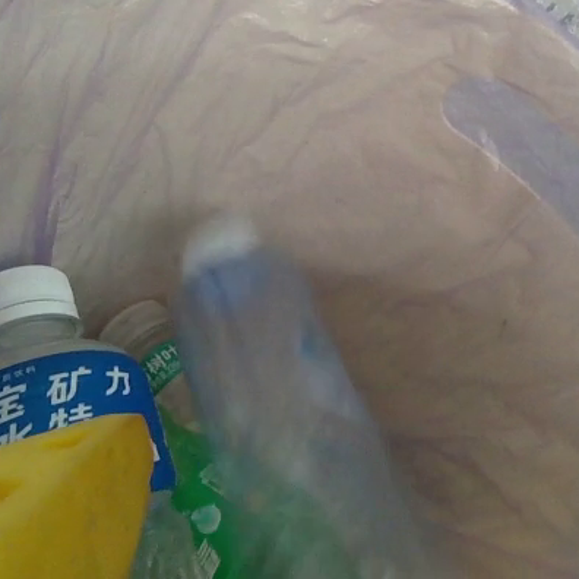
### Which side of the fingers is the pink-lined bin @ <511, 243> on, and how far over, in inches?
For the pink-lined bin @ <511, 243>: 2.2 inches right.

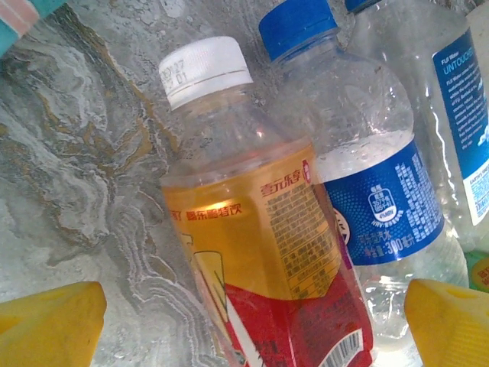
### Which side of the fingers is the blue-capped bottle @ <370, 183> on, and how far over, in inches?
For the blue-capped bottle @ <370, 183>: 1.8 inches right.

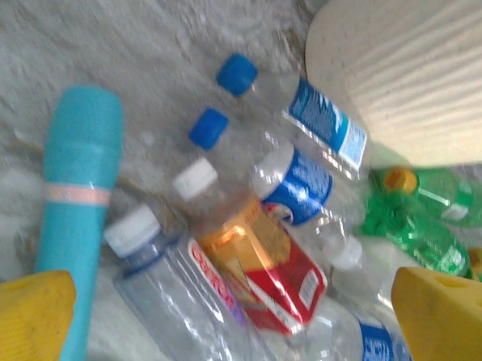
### Which side of the fingers is the red-labelled bottle @ <267, 277> on, and how far over, in inches?
For the red-labelled bottle @ <267, 277>: 0.9 inches right.

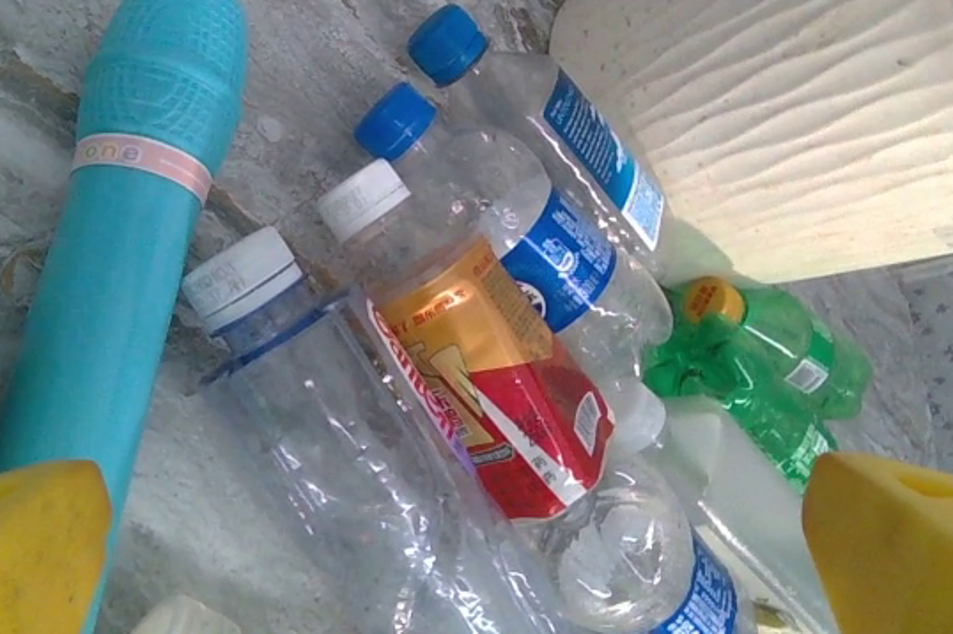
### Which side of the fingers is the red-labelled bottle @ <486, 394> on, and how far over, in inches?
For the red-labelled bottle @ <486, 394>: 0.4 inches right.

